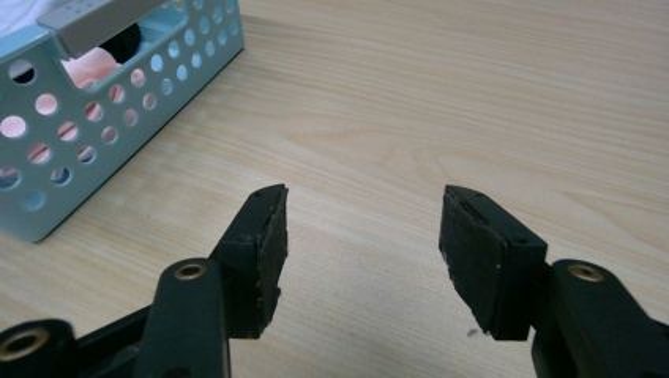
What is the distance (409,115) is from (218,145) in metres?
0.120

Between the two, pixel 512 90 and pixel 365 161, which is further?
pixel 512 90

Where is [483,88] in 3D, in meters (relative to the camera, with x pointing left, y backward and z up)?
(-0.105, -0.240, 0.070)

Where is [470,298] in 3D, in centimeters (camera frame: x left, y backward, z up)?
(-3.3, -8.2, -2.7)

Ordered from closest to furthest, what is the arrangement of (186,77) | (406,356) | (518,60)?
(406,356) < (186,77) < (518,60)

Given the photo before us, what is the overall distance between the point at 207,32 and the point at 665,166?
0.286 meters

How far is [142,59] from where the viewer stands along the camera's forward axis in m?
0.177

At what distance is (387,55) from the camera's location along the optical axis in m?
0.264

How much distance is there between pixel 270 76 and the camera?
0.808 feet

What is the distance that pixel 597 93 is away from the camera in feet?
0.779

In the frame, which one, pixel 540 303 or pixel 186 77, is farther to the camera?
pixel 186 77

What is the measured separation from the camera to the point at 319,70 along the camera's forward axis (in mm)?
251

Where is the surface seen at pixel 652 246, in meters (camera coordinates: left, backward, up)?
(-0.154, -0.164, -0.028)

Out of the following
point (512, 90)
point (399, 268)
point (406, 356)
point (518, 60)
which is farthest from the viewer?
point (518, 60)

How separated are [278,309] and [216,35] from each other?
185mm

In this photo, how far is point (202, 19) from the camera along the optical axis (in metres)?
0.213

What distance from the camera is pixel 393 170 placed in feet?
0.631

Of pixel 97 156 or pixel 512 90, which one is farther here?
pixel 512 90

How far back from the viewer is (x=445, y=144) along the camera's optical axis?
0.676 feet

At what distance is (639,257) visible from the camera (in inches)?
6.32

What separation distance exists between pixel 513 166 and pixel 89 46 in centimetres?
21.5

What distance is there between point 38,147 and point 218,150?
81mm

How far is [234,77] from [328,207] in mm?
131
